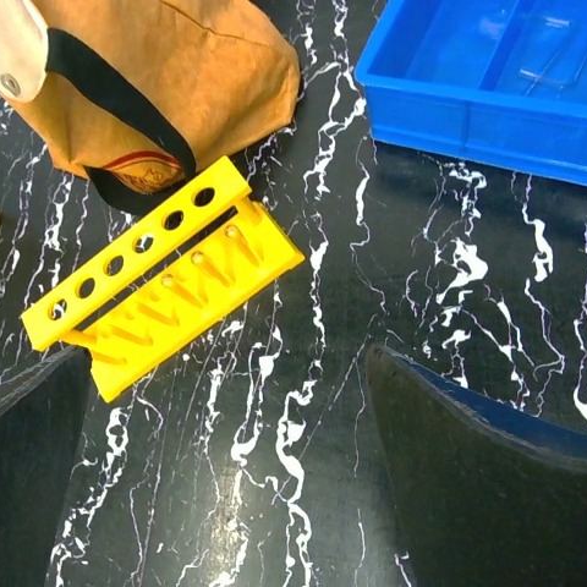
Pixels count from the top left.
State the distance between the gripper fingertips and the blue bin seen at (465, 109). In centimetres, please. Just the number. 32
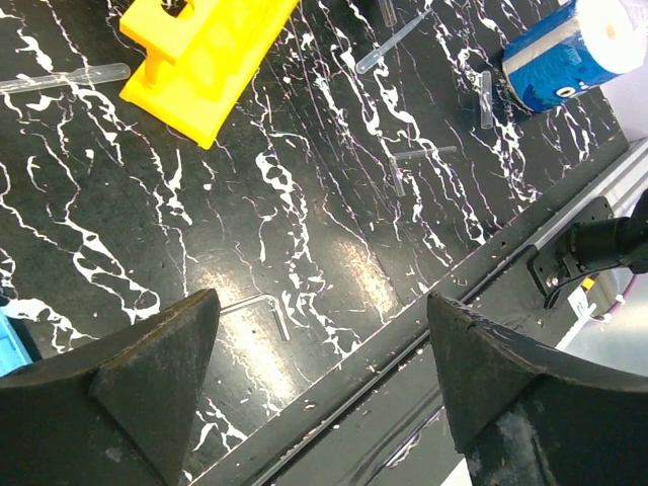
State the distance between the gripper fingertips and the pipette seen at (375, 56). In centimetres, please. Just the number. 37
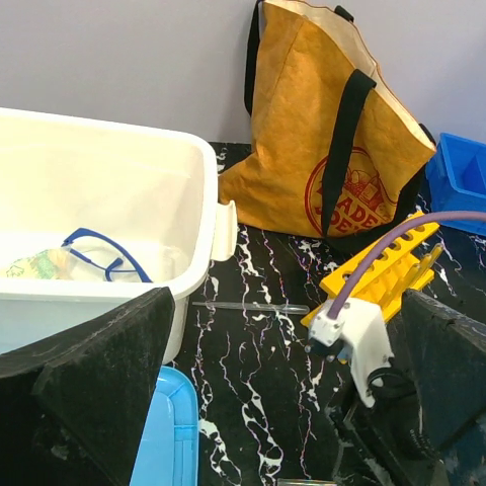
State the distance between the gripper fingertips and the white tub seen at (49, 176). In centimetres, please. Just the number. 44
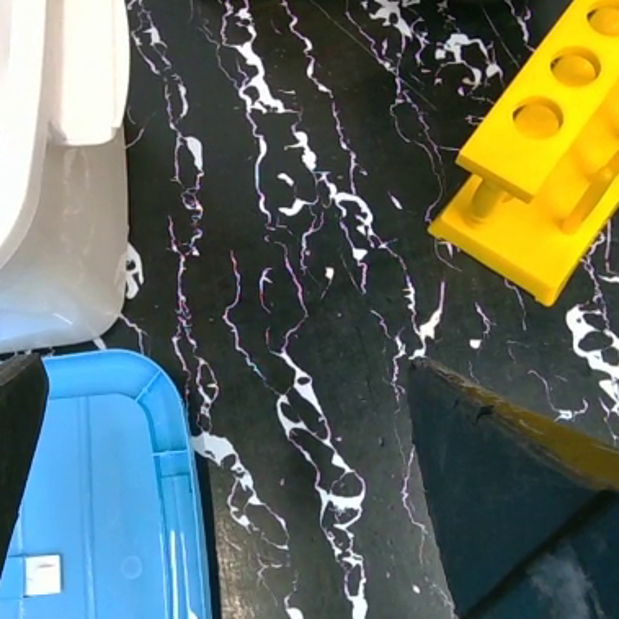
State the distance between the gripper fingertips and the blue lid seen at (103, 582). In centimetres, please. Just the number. 25
